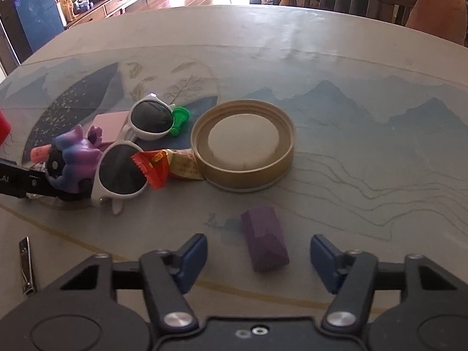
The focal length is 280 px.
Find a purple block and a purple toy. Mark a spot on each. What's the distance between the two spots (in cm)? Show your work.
Purple block: pixel (261, 226), depth ≈ 16.3 cm
Purple toy: pixel (73, 157), depth ≈ 16.7 cm
Gap in the image plane ≈ 14.3 cm
Depth gap = 16.7 - 16.3 = 0.4 cm
Total distance = √(gap in the image plane² + depth gap²) = √(14.3² + 0.4²) = 14.3 cm
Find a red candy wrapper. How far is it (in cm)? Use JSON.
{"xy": [156, 164], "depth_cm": 18.7}
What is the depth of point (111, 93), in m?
0.286
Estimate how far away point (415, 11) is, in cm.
63.6
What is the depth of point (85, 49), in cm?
38.7
